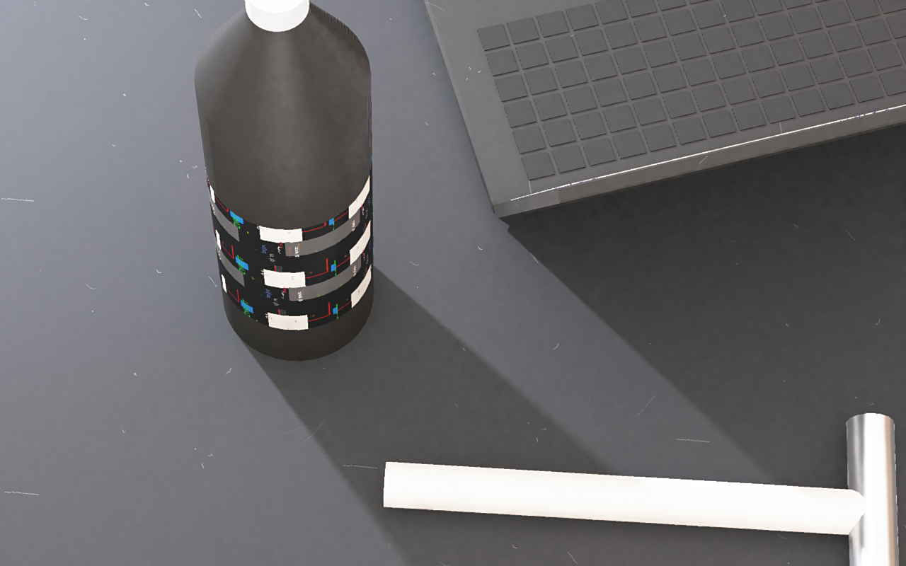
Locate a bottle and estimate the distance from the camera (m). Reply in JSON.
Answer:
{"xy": [289, 175], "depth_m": 1.193}

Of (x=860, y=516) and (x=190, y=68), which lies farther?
(x=190, y=68)

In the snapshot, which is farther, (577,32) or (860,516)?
(577,32)

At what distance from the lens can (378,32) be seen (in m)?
1.486

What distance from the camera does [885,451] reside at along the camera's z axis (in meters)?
1.333

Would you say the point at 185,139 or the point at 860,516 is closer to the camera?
the point at 860,516

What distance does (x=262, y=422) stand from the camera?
1.360 m

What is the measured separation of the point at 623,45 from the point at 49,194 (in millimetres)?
360

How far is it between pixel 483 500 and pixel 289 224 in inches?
7.80

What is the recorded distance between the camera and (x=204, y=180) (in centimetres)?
143.3

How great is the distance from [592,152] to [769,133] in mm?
108

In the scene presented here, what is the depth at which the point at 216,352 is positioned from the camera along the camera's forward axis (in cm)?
138.0

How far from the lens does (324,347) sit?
4.497ft

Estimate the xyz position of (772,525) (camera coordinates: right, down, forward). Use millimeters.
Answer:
(176, 133, 1320)

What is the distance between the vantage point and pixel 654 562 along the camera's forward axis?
52.21 inches

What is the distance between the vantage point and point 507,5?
1483mm

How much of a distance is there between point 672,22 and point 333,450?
0.350 metres

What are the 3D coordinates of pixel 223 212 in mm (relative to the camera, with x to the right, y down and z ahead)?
(-120, -37, 1257)
